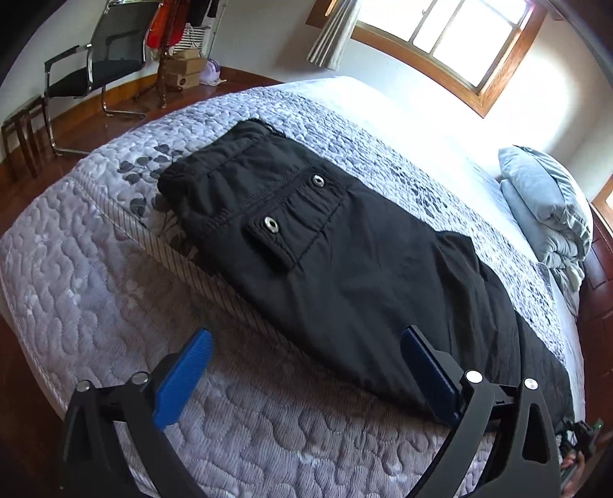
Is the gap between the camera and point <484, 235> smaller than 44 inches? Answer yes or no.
yes
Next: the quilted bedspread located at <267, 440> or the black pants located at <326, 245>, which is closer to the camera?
The quilted bedspread, I think.
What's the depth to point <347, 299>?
Roughly 6.9 inches from the viewpoint.
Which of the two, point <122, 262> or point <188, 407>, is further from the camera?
Point <122, 262> is deeper.
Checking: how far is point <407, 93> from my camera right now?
56.7 inches, roughly.
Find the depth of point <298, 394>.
Maybe 6.1 inches.
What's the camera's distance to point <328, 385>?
Estimated at 6.6 inches.
